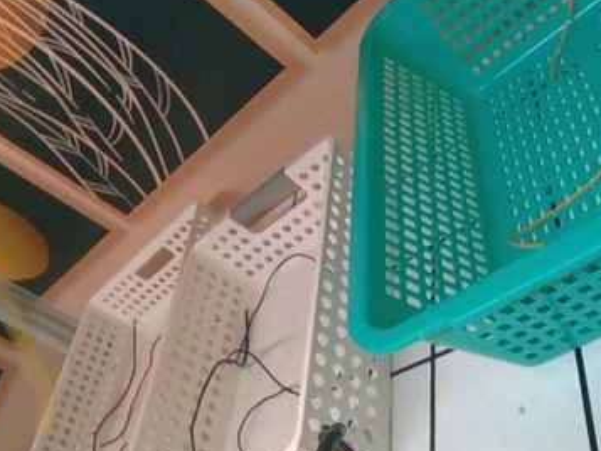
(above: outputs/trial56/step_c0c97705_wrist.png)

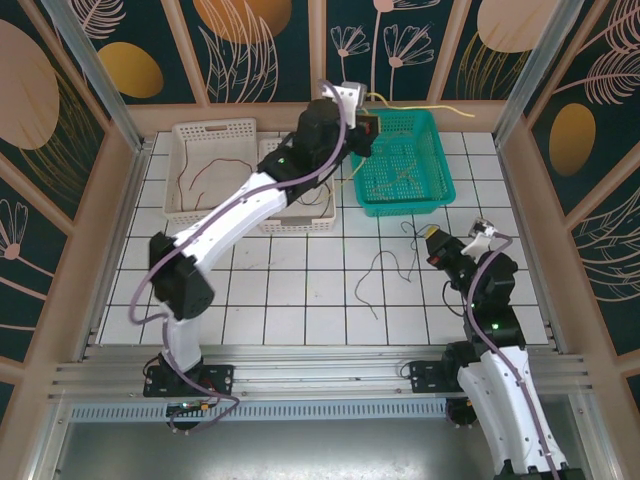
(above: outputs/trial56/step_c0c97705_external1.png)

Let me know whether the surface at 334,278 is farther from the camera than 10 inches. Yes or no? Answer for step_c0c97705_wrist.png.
yes
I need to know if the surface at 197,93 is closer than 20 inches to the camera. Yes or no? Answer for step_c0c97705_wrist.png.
no
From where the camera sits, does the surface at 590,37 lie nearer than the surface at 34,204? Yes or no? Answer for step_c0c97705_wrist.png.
yes
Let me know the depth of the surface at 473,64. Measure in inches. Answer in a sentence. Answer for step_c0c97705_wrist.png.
From the lens, the surface at 473,64 is about 22.0 inches away.
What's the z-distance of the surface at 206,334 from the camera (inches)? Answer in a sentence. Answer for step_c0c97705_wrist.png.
In camera coordinates, the surface at 206,334 has a depth of 24.4 inches.
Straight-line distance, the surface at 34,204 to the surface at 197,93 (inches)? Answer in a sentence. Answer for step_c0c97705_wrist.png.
Measured in 3D, the distance from the surface at 34,204 to the surface at 197,93 is 11.8 inches.
